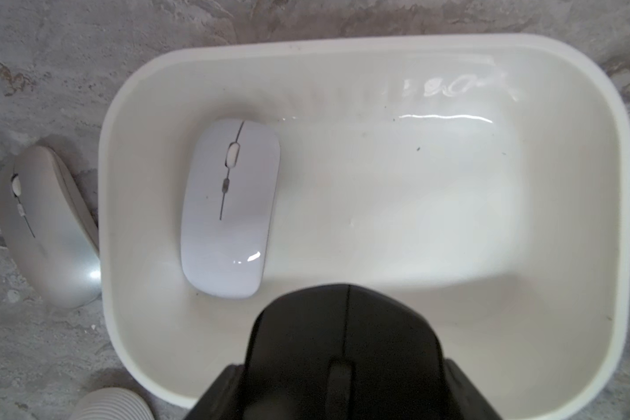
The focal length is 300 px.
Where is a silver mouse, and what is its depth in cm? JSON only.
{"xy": [44, 226], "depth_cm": 19.7}
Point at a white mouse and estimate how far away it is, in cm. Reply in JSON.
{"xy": [230, 208], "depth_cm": 17.8}
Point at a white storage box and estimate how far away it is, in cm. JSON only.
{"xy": [624, 208], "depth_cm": 12.4}
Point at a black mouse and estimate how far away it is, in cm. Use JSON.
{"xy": [343, 337], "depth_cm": 8.1}
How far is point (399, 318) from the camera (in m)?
0.084
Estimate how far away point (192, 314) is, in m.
0.196
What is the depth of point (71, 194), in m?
0.206
